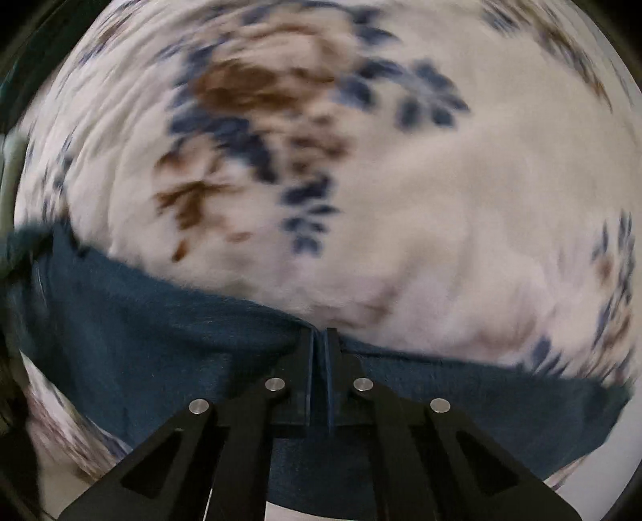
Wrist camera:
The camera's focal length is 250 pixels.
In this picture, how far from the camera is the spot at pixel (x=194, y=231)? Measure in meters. 0.103 metres
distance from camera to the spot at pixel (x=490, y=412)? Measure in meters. 0.101 metres
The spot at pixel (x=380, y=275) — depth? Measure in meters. 0.102 metres
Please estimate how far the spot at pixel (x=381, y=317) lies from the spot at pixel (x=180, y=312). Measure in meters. 0.096 metres
